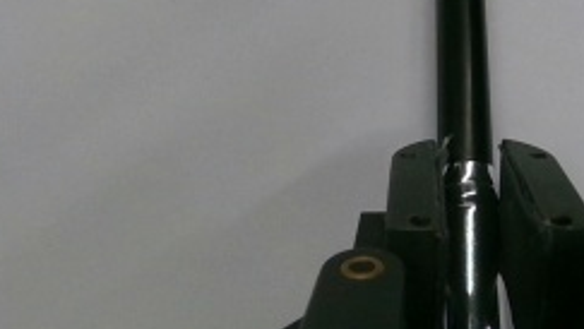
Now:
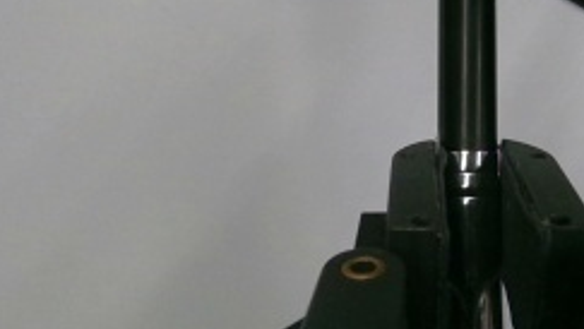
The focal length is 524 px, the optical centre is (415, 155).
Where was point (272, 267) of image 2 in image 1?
[411, 37]
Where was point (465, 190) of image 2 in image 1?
moved
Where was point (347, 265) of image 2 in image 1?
on the gripper
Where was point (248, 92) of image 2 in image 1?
out of view
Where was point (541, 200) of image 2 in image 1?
on the gripper
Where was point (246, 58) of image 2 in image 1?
out of view
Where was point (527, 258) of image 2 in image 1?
on the gripper
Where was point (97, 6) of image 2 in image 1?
out of view
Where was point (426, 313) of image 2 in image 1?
on the gripper
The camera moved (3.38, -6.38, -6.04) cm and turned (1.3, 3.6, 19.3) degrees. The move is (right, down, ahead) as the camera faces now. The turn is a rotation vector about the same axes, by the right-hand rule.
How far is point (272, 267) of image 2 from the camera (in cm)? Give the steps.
In image 1: (411, 37)
Lens distortion: small
Corrected for the turn = (411, 37) rotated by (-1.3, -3.6, -19.3) degrees = (342, 62)
Parallax in y = 62 − 267 = -205 px
Pixels from centre = 62 − 155 = -93 px
Depth = (focal length × move down − pixels from centre × move ahead) / parallax = (524 × (-6.38) − (-93) × (-6.04)) / (-205) = (-3343.12 − 561.72) / (-205) = -3904.84 / (-205) = 19.0 cm
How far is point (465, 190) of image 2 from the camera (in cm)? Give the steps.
In image 1: it moved, so can't triangulate
Estimated depth ≈ 8.8 cm
